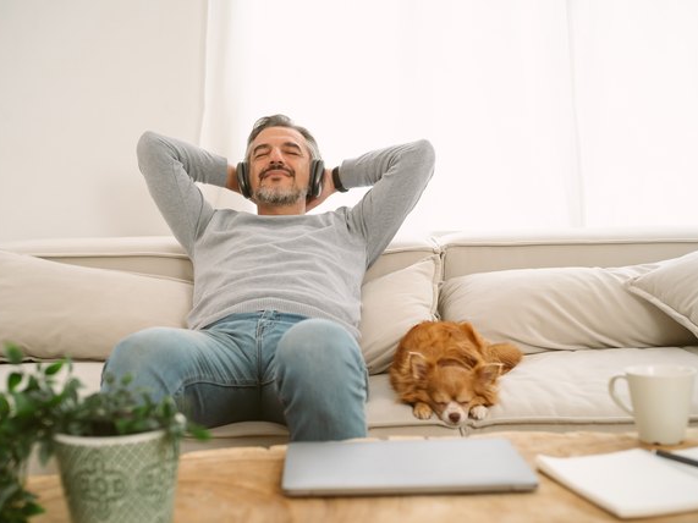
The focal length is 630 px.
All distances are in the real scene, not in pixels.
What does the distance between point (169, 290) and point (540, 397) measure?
45.5 inches

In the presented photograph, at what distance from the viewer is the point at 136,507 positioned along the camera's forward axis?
2.11 feet

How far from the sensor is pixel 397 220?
203cm

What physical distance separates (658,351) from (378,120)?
1.41 m

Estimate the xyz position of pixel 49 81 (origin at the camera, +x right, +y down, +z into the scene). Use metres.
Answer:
(-1.24, -0.75, 2.55)

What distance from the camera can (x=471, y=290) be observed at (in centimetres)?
203

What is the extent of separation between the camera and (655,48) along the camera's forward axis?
275 centimetres

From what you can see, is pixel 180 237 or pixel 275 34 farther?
pixel 275 34

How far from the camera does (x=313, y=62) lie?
268cm

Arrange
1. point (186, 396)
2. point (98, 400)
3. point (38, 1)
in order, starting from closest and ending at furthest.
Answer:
point (98, 400) < point (186, 396) < point (38, 1)

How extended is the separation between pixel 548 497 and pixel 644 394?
0.85 ft

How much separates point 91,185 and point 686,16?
2.65m

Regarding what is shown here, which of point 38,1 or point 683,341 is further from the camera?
point 38,1

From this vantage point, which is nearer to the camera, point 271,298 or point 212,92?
point 271,298

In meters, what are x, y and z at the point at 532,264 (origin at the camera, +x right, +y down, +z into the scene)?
(0.63, 0.01, 2.17)

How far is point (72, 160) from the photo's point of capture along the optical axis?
260 cm

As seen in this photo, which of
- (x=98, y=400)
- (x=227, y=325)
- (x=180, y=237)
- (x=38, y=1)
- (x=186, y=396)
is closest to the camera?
(x=98, y=400)

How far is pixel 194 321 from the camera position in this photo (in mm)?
1789

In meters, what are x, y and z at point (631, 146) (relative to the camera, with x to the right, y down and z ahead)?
(1.21, -0.50, 2.74)

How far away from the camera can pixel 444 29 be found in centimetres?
269

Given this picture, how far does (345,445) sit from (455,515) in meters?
0.23

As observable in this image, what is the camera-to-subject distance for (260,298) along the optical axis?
173 cm

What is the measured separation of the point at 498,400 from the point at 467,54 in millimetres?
1698
